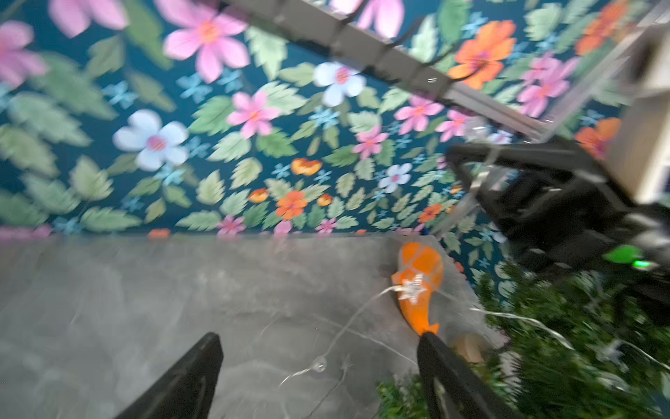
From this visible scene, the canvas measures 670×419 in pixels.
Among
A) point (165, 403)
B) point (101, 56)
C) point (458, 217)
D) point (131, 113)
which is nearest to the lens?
point (165, 403)

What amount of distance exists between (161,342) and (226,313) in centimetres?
9.3

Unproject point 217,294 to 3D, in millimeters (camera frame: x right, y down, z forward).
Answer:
(-188, 138, 415)

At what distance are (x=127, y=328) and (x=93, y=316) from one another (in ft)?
0.15

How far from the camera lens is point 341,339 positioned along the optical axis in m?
0.45

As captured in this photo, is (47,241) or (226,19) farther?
(47,241)

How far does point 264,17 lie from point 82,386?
463 millimetres

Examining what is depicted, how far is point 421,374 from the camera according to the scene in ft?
0.31

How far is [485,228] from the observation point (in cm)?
73.7

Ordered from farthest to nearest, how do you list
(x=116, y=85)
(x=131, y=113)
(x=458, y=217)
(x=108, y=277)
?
(x=458, y=217), (x=108, y=277), (x=131, y=113), (x=116, y=85)

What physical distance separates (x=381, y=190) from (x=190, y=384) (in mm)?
566

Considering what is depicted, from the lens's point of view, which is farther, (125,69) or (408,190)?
(408,190)

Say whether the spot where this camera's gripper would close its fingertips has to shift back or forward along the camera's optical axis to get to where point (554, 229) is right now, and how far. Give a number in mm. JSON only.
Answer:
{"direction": "forward", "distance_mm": 62}

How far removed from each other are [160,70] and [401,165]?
1.538 feet

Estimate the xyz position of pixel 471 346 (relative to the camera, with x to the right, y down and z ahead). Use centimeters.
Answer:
(31.0, 26.7, 49.0)

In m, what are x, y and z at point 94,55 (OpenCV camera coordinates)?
(-0.262, -0.167, 0.267)

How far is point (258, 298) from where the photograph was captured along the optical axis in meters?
0.44

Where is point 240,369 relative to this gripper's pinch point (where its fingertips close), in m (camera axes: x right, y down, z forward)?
(-0.126, 0.174, 0.260)

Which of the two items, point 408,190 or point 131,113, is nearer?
point 131,113

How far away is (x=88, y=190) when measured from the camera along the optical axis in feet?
1.19

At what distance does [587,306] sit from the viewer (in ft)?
1.09

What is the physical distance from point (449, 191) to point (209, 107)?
659 mm

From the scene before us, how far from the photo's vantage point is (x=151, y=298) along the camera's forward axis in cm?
37.1

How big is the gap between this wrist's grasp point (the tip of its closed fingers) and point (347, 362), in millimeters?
391

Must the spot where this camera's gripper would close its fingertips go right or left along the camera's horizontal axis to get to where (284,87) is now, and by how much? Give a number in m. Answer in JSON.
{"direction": "left", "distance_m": 0.059}

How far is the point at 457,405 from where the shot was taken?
0.240 ft

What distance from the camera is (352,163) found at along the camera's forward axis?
49.6 cm
